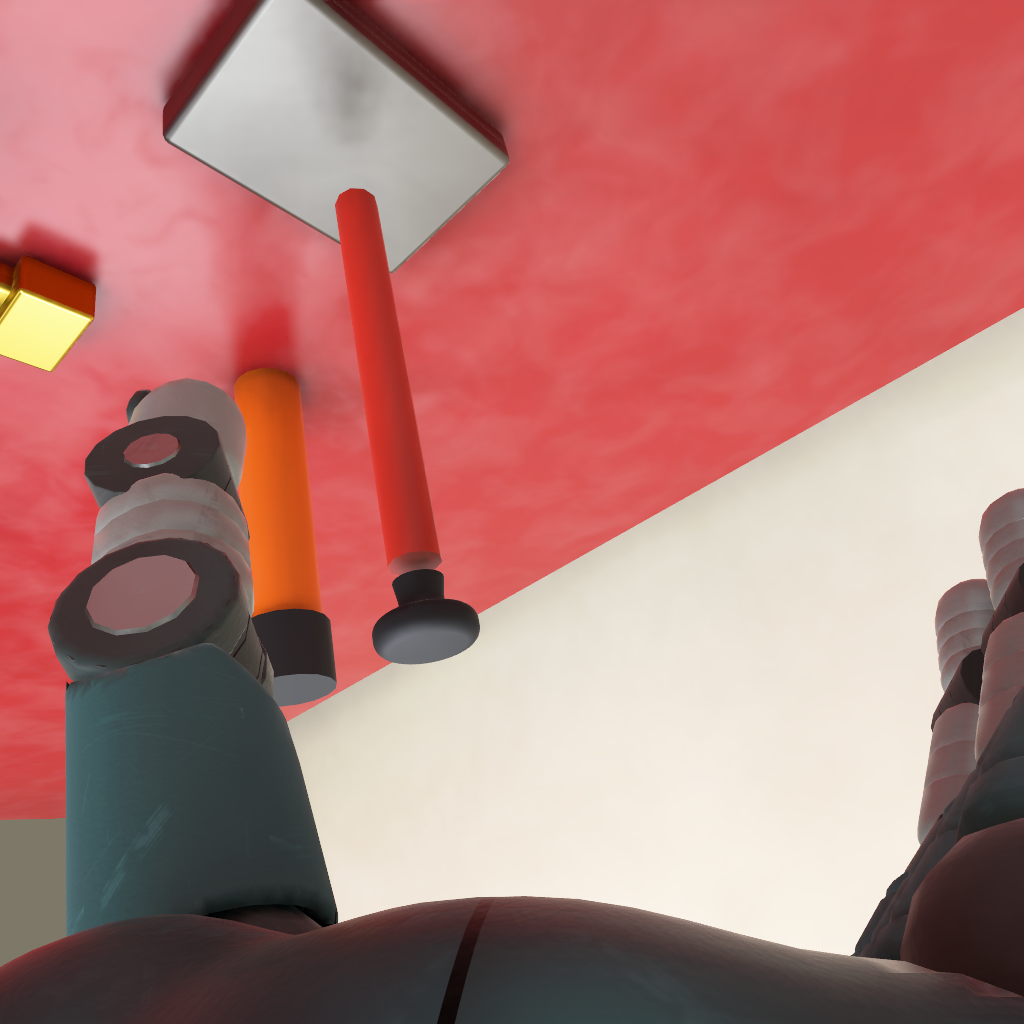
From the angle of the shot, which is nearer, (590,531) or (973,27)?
(973,27)

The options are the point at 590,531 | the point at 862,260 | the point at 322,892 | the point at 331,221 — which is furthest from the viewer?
the point at 590,531

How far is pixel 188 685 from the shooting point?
0.090 m

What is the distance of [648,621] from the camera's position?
2.656 ft

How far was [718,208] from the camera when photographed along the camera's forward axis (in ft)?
1.193

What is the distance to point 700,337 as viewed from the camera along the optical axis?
0.441 metres

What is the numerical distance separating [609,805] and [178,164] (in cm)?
68.0

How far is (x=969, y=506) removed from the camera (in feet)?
2.098

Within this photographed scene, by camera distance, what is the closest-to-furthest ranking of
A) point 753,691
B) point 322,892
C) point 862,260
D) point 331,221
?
point 322,892
point 331,221
point 862,260
point 753,691

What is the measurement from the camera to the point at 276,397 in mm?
385

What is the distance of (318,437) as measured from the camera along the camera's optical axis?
1.472ft

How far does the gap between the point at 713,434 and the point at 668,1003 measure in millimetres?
520

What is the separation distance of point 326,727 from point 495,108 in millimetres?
957

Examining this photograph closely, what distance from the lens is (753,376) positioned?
48.4cm

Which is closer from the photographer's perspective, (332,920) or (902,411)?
(332,920)

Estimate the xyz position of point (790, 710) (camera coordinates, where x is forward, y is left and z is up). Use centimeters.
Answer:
(69.4, -23.9, -17.0)

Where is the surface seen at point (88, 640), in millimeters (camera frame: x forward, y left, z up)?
(96, 50, -15)

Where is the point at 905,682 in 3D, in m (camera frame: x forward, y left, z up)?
(0.639, -0.311, -0.135)

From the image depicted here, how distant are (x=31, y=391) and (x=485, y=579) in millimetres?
364

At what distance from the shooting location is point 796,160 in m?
0.349

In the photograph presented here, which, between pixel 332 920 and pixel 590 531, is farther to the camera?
pixel 590 531

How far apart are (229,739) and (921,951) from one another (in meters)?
0.067

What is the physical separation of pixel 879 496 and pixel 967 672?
1.975ft
